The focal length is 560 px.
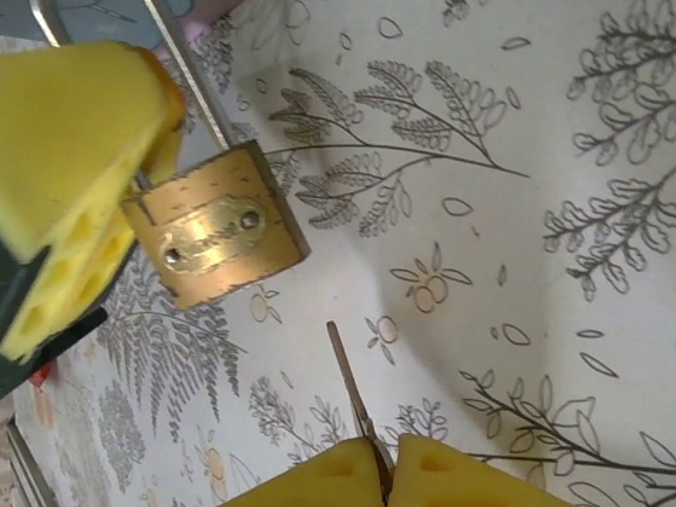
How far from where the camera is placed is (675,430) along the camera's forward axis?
0.223 feet

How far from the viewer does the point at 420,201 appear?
0.101 metres

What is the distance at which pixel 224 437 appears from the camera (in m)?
0.179

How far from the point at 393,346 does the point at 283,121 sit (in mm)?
61

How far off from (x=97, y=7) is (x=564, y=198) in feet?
0.370

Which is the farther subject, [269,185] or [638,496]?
[269,185]

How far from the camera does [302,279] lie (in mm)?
135

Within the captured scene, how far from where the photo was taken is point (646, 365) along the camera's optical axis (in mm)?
70

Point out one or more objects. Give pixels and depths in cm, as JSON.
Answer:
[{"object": "brass padlock", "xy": [214, 245], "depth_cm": 11.2}, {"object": "thin dark key", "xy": [352, 392], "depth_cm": 12.0}]

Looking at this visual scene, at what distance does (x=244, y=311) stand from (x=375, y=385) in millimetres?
57

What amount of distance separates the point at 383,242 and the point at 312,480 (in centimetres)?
4.9

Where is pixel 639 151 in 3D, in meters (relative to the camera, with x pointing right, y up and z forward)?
(0.039, 0.013, 0.069)

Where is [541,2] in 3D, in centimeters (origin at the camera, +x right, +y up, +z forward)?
(3.0, 3.6, 7.8)

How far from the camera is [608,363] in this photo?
0.075 m

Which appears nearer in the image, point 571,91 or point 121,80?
point 571,91

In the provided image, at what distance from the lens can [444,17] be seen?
9.3 centimetres

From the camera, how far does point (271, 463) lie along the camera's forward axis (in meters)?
0.156

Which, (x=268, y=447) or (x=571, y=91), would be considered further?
(x=268, y=447)
